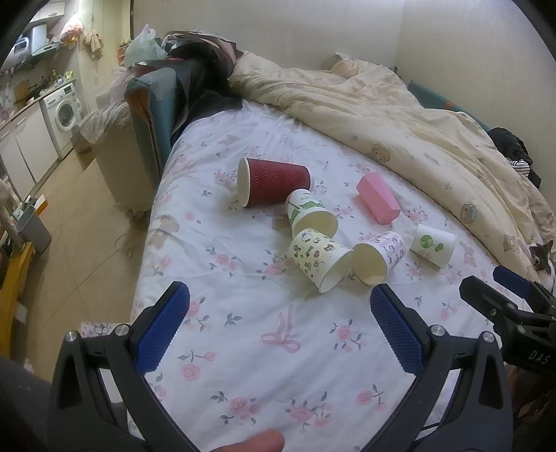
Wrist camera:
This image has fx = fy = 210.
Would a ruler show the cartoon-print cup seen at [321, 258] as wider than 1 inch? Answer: yes
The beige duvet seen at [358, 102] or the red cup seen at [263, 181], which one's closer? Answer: It's the red cup.
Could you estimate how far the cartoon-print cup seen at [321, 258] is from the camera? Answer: 25.4 centimetres.
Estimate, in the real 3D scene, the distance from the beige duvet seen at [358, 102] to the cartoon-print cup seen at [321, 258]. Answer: About 74.4 centimetres, straight-line.
